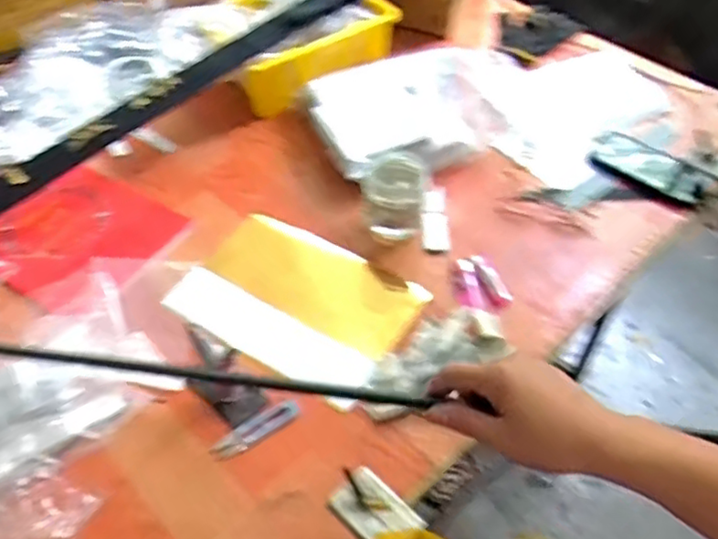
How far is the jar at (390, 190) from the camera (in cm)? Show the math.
Endpoints: (396, 150), (396, 242)
Real span: about 12.2 cm
Apparent span = 242 - 150 = 92 px
Focal length: about 670 px
Depth = focal length * real span / apparent span = 670 * 12.2 / 92 = 88.8 cm
